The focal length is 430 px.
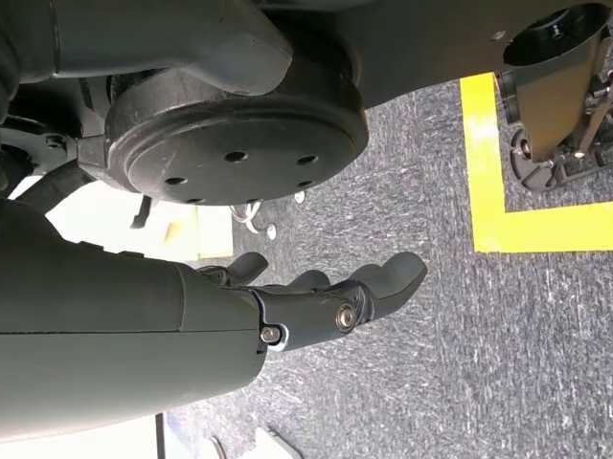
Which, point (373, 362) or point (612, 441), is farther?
point (373, 362)

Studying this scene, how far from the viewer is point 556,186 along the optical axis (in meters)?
0.606

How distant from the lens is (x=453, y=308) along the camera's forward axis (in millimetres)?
727

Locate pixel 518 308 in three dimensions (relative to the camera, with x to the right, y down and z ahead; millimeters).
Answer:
(319, 119, 643)

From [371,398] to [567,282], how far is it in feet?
1.479

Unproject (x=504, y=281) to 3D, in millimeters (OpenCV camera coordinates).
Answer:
(305, 80, 660)

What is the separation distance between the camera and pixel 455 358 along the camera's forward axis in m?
0.724

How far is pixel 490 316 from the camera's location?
2.223 feet

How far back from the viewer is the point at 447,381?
0.735 meters

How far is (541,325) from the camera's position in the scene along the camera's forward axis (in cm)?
61.8

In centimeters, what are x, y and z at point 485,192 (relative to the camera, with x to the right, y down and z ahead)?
(28.7, -5.9, 68.6)

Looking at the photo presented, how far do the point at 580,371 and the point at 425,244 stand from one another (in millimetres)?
300

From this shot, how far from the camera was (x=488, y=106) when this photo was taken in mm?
681

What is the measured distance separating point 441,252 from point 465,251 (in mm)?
47

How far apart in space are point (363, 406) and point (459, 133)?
0.572 meters

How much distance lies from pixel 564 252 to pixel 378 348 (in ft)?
1.297

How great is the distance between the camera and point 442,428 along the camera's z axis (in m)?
0.741

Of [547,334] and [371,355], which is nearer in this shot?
[547,334]

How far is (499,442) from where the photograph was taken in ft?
2.180

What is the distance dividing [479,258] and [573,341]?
0.174 metres
